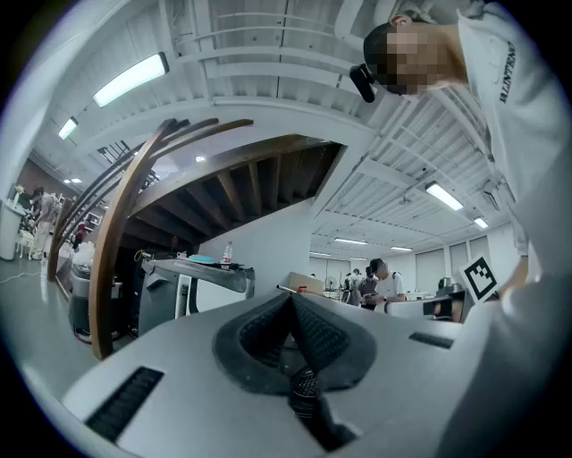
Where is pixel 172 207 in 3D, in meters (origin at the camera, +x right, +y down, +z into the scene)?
(-1.045, -0.177, 1.002)

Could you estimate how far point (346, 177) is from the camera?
5.386ft

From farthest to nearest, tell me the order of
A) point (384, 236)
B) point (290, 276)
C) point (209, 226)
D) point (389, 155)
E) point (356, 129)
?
point (384, 236), point (290, 276), point (209, 226), point (389, 155), point (356, 129)

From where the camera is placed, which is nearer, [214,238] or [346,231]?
[214,238]

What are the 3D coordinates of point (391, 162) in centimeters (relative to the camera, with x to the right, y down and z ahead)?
(142.9, -89.2, 146.9)

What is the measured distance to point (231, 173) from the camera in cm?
118.0

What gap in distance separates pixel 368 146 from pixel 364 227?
116.99 inches

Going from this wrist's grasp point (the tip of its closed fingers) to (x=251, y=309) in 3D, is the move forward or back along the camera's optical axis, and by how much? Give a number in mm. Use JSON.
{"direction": "back", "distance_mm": 30}

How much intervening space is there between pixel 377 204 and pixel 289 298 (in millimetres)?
3094

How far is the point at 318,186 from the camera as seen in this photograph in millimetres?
2189

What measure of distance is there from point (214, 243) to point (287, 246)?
1157 millimetres

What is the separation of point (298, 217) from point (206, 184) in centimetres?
153.8

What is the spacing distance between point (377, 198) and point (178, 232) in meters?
3.258

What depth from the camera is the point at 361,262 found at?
5.183 meters

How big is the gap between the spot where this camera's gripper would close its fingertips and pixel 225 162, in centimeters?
113.1

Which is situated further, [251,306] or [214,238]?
[214,238]

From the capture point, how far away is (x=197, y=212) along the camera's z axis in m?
1.403

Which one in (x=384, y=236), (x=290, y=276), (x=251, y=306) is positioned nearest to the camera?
(x=251, y=306)

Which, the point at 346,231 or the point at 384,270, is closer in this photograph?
the point at 384,270

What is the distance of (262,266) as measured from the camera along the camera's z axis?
1.995 meters

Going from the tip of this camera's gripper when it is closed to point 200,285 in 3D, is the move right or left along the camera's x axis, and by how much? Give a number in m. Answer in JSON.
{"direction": "left", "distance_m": 0.484}

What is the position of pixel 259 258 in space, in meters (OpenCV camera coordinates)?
(-0.423, 0.469, 2.016)

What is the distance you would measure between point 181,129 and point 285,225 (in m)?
1.878

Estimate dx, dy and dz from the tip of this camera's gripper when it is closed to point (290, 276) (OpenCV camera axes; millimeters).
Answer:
(34, 713, 1911)

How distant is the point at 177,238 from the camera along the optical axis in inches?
50.54

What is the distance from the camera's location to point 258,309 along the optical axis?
8.2 centimetres

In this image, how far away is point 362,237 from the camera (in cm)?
422.0
